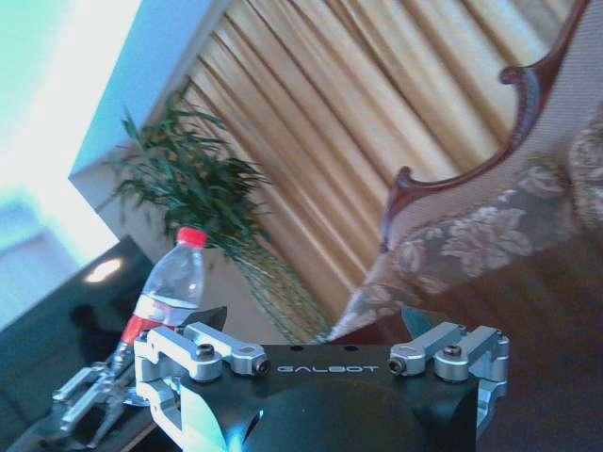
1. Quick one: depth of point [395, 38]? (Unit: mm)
1988 millimeters
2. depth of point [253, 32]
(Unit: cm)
232.9 centimeters
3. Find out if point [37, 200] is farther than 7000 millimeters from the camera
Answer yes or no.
no
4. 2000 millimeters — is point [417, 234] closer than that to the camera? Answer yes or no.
yes
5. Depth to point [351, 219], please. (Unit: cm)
256.9 centimeters
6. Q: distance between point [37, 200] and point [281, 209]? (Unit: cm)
194.6 centimeters
